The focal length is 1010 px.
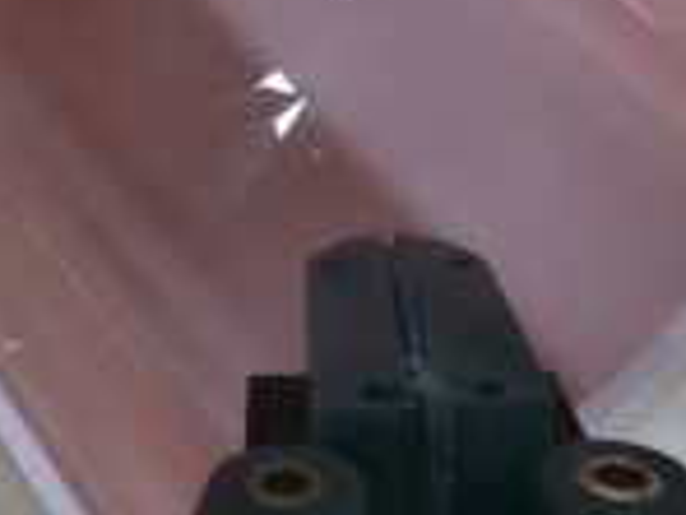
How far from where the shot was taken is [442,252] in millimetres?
117

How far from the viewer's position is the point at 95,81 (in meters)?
0.282

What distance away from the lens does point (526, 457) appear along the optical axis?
81 mm

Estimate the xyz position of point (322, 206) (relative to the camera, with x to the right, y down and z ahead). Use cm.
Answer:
(-0.6, -1.3, 26.1)

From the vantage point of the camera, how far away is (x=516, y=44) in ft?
0.890

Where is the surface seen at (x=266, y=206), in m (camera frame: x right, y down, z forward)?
(-0.020, -0.013, 0.262)

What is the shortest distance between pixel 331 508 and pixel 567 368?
177 mm

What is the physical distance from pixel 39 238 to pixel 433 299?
0.188 meters

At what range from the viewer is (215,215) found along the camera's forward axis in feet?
0.862

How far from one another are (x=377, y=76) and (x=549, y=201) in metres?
0.058

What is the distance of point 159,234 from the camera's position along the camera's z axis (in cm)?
26.3

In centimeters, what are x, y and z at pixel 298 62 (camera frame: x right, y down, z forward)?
(-1.2, -5.4, 27.7)

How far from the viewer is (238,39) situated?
28.2 centimetres

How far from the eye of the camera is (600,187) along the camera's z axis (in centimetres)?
25.4

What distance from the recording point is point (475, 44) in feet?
0.895

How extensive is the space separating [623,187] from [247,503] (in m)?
0.202
